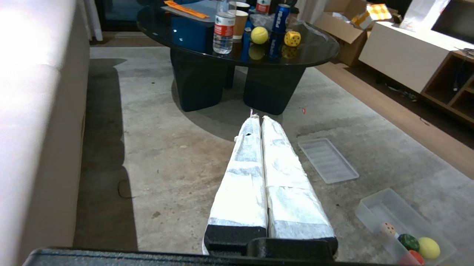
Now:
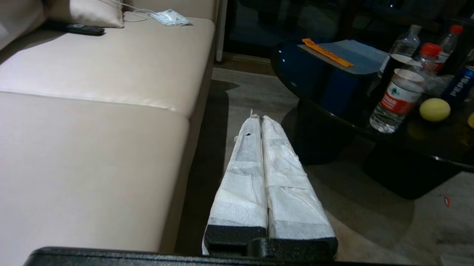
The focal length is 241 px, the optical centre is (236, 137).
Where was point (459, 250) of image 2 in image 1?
[309, 137]
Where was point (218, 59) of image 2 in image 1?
[99, 38]
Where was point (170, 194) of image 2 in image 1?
[48, 110]
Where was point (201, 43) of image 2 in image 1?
[61, 12]
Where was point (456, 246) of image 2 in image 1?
[308, 135]
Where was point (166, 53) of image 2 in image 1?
[21, 22]
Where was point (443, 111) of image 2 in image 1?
[263, 34]
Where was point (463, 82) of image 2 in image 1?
[279, 16]
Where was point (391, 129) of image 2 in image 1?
[228, 50]
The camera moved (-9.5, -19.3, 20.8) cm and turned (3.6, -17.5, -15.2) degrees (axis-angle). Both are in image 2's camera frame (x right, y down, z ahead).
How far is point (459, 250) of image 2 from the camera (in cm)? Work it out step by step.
In image 1: (309, 137)
Lens distortion: small
Corrected for the turn = (309, 137) rotated by (-3.6, 17.5, 15.2) degrees = (395, 186)
Shift in x = 395 - 459 = -64 px
Pixels from centre = 395 - 236 = 159 px
Depth = (focal length * move right - pixels from centre * move ahead) / shift = (241 * (-9.5) - 159 * 20.8) / (-64) = (-2289.5 - 3307.2) / (-64) = -5596.7 / (-64) = 87.4 cm
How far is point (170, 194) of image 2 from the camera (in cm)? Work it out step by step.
In image 1: (48, 110)
Lens distortion: small
Corrected for the turn = (48, 110) rotated by (-3.6, 17.5, 15.2) degrees = (155, 96)
Shift in y = 96 - 194 = -98 px
Pixels from centre = 96 - 137 = -41 px
Depth = (focal length * move down - pixels from centre * move ahead) / shift = (241 * (-19.3) - (-41) * 20.8) / (-98) = (-4651.3 - (-852.8)) / (-98) = -3798.5 / (-98) = 38.8 cm
